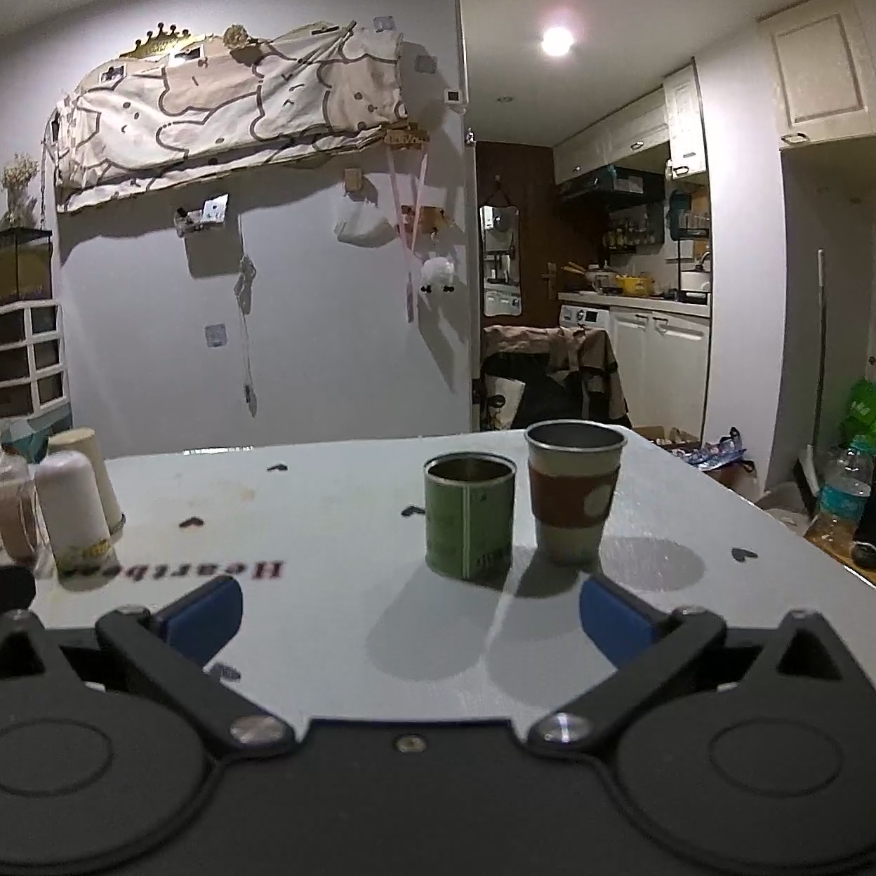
The maximum extent of the green tin cup is roughly 10.8 cm.
From where the picture was taken, the green tin cup is about 38.0 cm away.
Of the white table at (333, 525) and the brown sleeve, the one farther from the camera is the white table.
